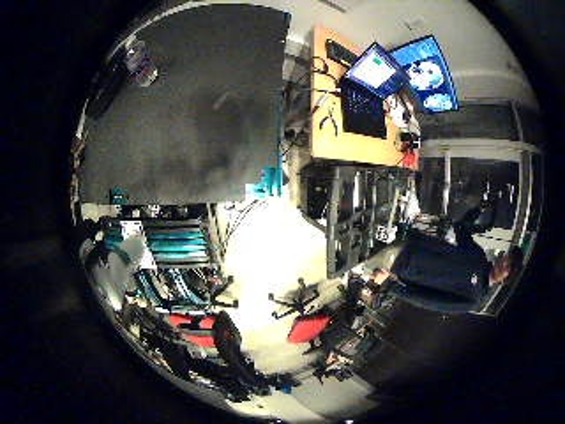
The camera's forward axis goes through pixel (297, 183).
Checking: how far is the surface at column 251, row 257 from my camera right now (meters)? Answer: Approximately 1.351 meters
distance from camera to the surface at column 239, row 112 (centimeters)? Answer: Approximately 33.5 centimeters
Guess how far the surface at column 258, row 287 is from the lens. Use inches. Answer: Approximately 54.5 inches
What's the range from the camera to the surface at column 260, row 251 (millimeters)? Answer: Approximately 1409 millimeters
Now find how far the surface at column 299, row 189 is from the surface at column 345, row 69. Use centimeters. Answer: Approximately 120.9 centimeters
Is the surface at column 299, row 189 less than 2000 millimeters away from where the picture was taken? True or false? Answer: True
